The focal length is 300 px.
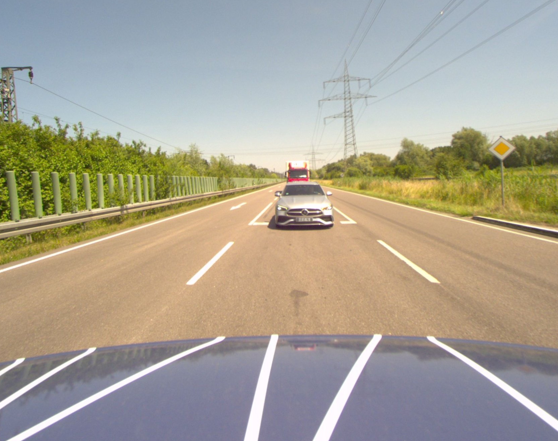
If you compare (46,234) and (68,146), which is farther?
(68,146)

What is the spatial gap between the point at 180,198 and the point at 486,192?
16056 millimetres

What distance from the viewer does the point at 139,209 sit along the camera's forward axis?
12519mm

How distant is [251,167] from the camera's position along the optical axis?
7006cm

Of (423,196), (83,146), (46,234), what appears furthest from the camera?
(423,196)

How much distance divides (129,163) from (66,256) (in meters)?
12.4

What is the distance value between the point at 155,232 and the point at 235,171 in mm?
39144

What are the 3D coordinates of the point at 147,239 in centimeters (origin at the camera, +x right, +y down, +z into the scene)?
(-394, 52, 913)

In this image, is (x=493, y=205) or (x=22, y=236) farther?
(x=493, y=205)

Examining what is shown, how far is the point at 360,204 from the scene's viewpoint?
1849 cm

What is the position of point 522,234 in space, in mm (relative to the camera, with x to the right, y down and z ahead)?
(6525, 343, 8383)

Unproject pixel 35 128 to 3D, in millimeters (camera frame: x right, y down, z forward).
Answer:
(-9447, -3557, 11314)

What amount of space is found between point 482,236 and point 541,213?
181 inches

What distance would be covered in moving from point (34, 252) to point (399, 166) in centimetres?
4884

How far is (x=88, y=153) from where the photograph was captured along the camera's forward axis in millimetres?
14430

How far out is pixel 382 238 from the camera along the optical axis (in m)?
8.37

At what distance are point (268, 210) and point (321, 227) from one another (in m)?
6.08

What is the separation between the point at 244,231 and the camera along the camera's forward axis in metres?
9.98

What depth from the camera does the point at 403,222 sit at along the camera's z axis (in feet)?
36.9

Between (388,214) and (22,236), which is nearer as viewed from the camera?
(22,236)

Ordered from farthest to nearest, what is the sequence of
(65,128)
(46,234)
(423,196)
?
(423,196) → (65,128) → (46,234)

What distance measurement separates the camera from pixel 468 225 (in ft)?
33.7

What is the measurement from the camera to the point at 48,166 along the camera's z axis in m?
11.7
